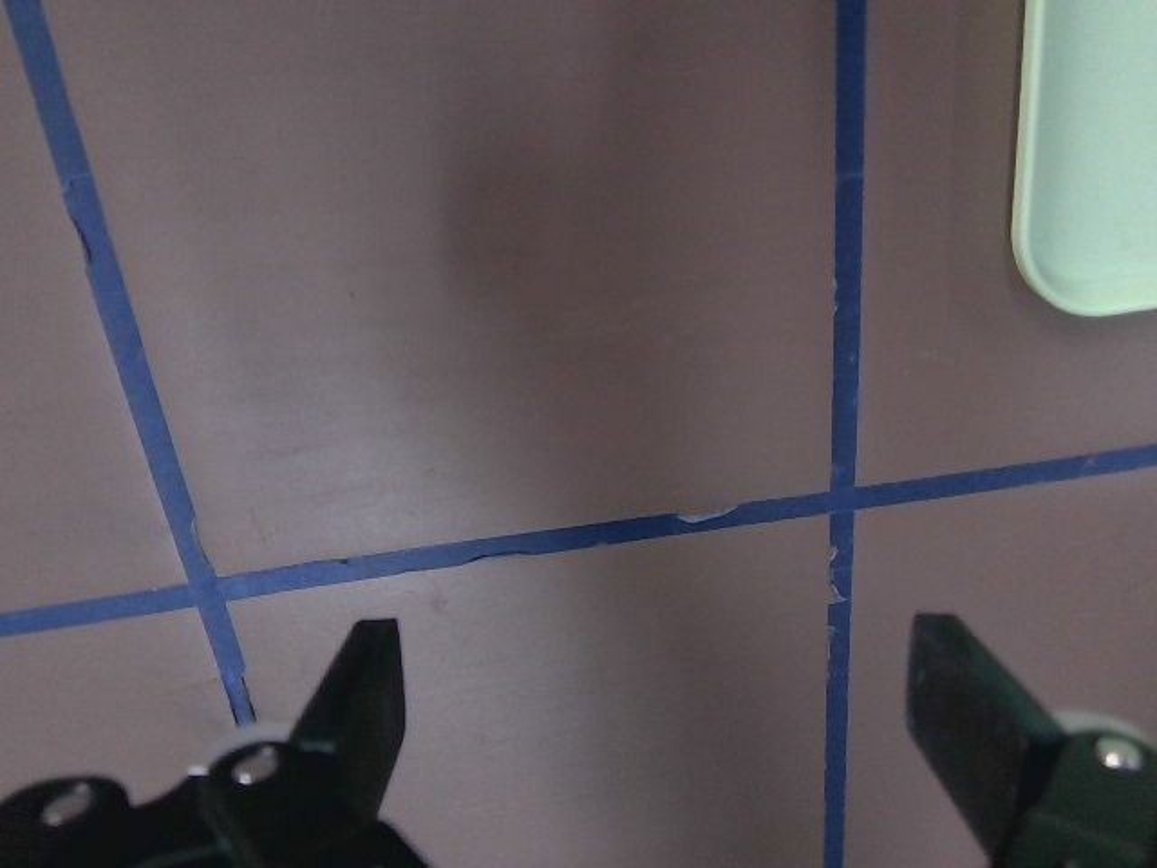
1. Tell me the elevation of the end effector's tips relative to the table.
14.7 cm.
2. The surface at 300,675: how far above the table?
0.0 cm.
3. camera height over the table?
27.8 cm.
